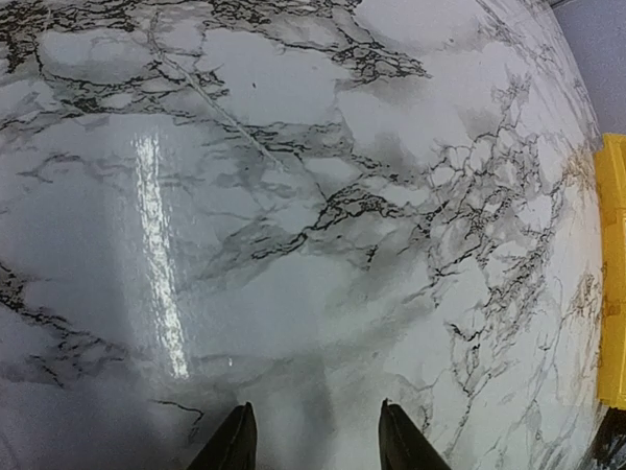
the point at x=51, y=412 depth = 6.9cm
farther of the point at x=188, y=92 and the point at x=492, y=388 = the point at x=492, y=388
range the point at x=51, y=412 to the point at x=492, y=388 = 20.2cm
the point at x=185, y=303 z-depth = 9.5cm
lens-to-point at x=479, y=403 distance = 16.0cm
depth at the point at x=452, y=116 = 18.1cm
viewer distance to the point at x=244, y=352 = 10.2cm
